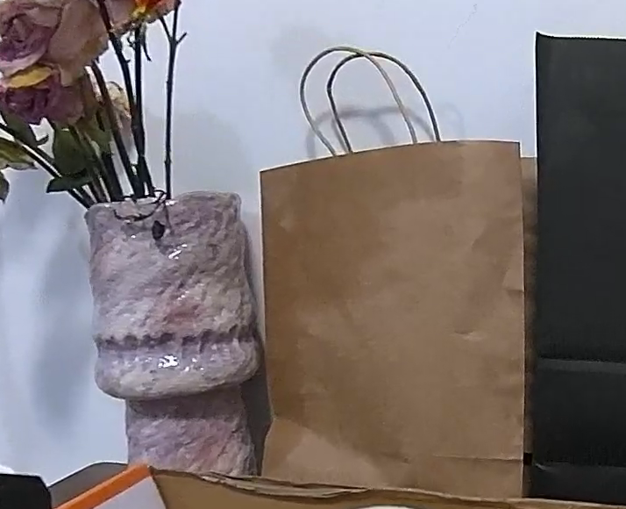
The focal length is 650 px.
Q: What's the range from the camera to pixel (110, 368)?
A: ~47.0 cm
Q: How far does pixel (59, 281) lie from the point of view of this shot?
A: ~66.4 cm
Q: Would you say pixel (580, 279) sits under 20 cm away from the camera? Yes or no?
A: No
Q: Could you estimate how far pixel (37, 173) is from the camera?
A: ~67.4 cm
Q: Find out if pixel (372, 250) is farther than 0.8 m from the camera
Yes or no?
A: No
